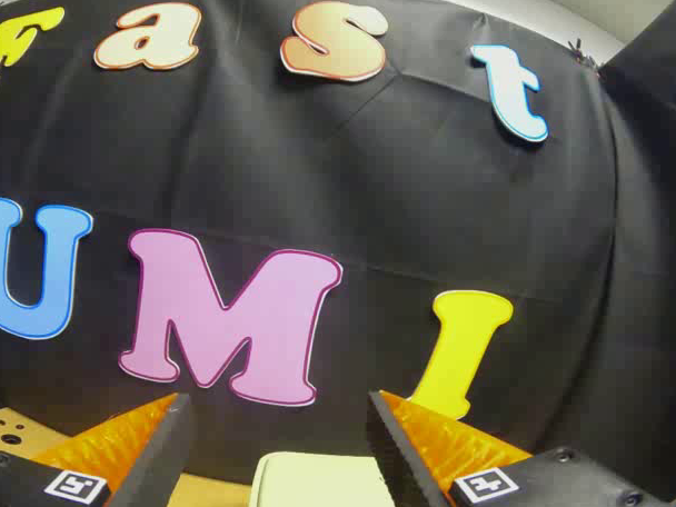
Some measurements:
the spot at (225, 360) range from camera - 0.535 m
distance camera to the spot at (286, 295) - 0.545 m
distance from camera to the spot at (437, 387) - 0.584 m
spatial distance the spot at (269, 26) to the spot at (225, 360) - 0.721 m
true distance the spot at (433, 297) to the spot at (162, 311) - 0.442 m
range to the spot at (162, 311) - 0.515 m
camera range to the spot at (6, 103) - 0.405 m
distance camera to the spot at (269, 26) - 0.569 m
